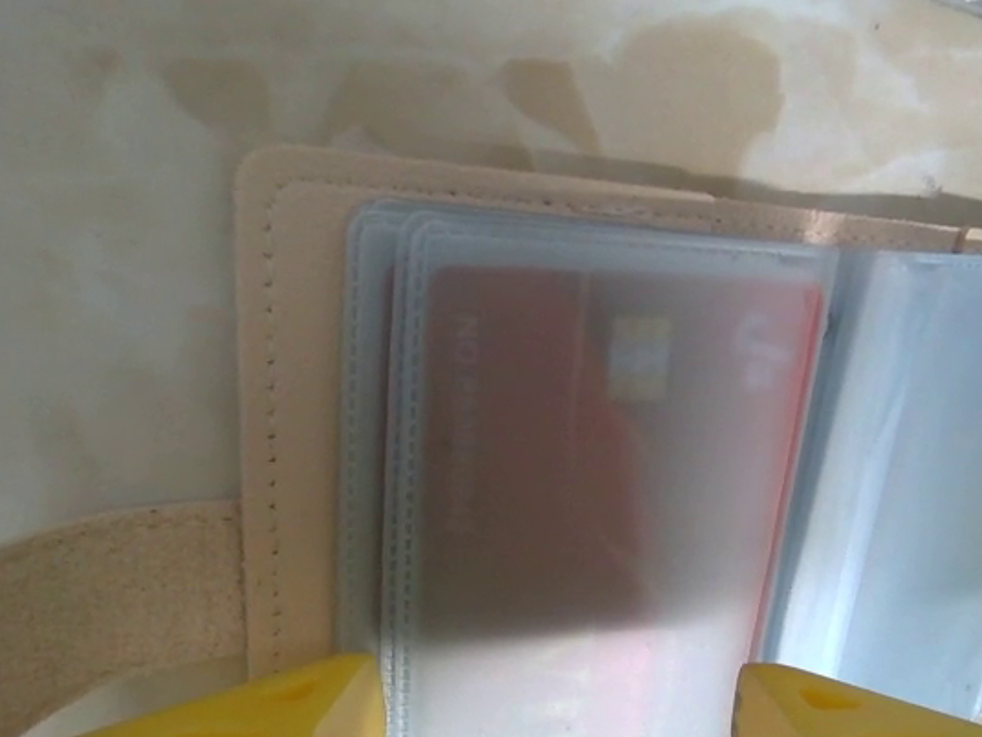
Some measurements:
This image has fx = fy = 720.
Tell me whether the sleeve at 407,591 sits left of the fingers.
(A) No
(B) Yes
B
